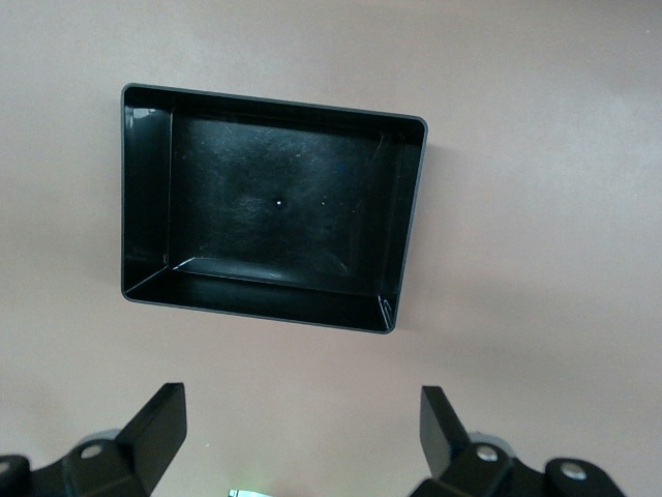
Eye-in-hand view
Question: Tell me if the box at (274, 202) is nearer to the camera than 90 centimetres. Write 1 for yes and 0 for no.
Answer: 1

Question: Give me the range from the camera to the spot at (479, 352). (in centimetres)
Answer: 57.0

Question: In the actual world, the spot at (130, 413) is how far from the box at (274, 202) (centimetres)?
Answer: 40.3

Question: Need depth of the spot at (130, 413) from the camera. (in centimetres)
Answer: 61.5

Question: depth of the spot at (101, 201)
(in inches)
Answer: 21.4

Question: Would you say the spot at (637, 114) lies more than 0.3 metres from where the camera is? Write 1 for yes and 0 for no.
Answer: 1

